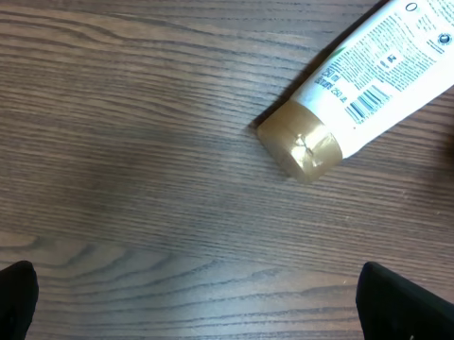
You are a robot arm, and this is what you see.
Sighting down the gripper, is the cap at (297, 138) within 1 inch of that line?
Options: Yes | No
No
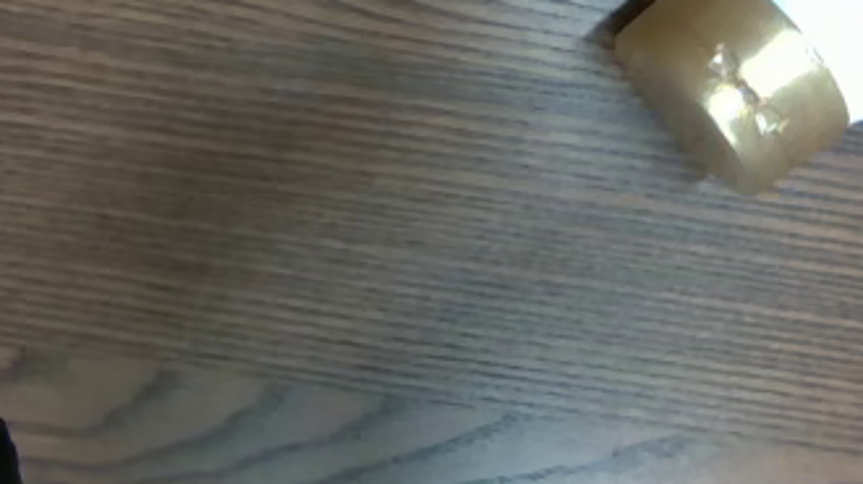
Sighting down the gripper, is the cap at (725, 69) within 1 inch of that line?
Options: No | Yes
No
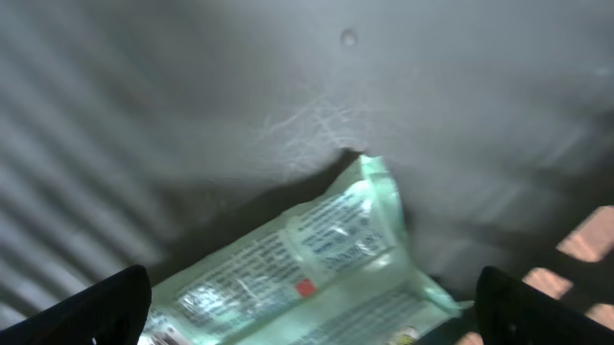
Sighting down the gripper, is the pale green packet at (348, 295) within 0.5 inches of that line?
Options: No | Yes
No
